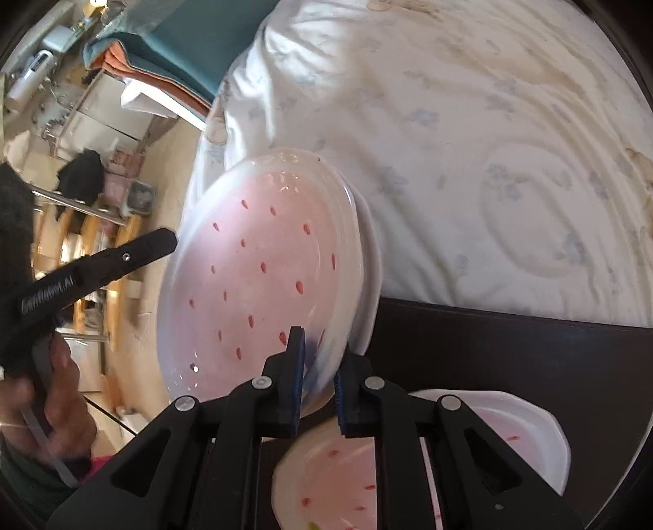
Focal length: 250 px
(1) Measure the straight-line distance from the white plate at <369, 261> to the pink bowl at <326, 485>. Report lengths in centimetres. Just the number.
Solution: 15.8
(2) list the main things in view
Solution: Pink plates, patterned cloth, dark table, black gripper, a hand
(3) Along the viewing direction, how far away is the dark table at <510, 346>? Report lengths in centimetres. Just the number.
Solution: 11.3
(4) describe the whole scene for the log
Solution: A black gripper is at a pink dish with red marks, above a dark table. A similar dish sits lower right, and a pale patterned cloth covers much of the table. A hand on a black handle is at the left, with a cluttered room behind it.
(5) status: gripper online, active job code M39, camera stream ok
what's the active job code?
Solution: M39
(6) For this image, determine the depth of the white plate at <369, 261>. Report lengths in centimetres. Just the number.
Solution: 11.5
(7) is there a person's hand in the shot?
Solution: Yes, a hand is visible at the left side.
